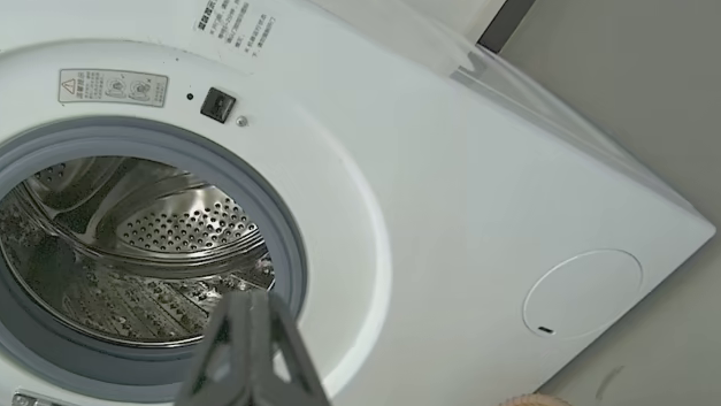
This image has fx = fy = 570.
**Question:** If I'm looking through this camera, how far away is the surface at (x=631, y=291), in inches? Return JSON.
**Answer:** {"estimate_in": 23.7}

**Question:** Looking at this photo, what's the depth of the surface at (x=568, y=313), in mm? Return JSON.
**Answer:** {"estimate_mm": 602}

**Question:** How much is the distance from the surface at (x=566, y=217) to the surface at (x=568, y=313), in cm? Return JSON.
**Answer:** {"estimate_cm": 11.9}

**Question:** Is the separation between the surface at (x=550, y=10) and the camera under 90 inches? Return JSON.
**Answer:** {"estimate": true}

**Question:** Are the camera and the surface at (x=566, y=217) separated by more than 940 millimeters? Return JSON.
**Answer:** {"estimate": false}

